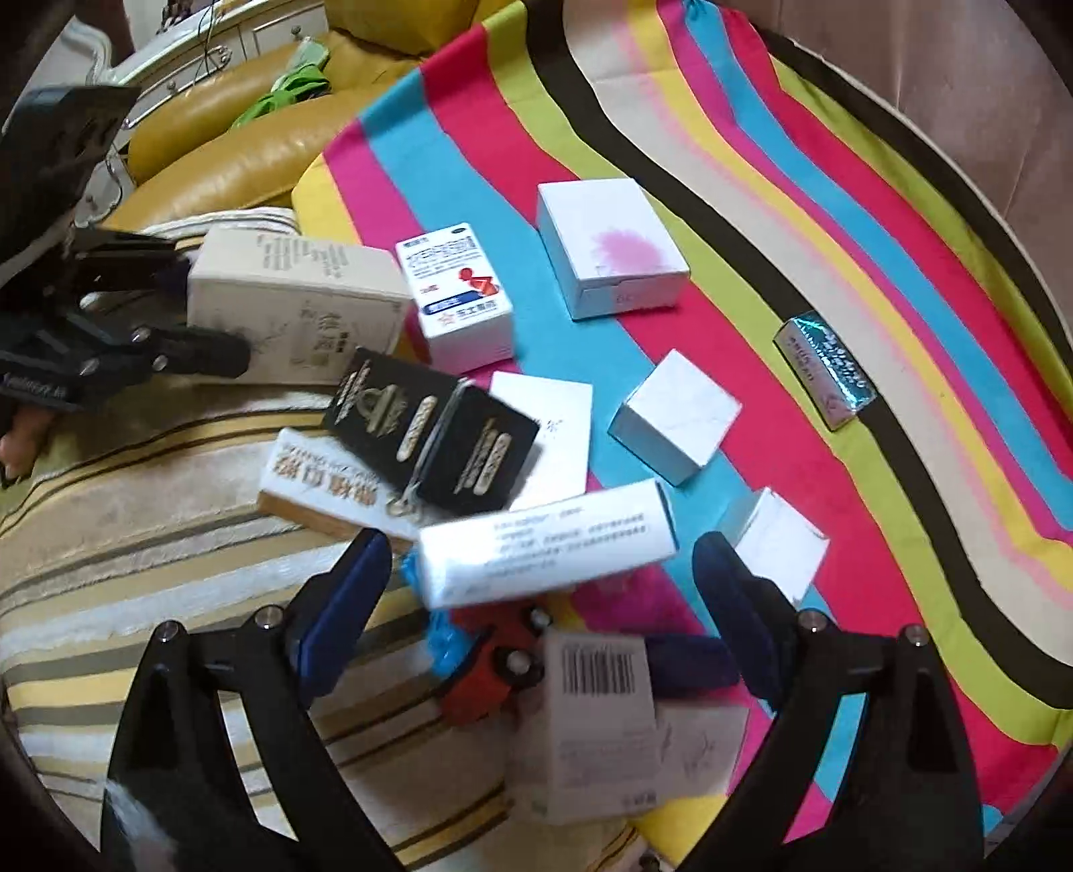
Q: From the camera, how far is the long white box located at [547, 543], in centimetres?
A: 10.7 centimetres.
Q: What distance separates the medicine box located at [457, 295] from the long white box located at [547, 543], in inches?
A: 4.7 inches.
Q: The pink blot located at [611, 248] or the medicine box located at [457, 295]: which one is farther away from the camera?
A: The pink blot.
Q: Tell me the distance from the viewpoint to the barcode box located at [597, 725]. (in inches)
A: 3.9 inches.
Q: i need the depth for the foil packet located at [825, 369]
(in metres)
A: 0.196 metres.
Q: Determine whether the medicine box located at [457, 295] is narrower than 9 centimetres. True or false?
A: True.
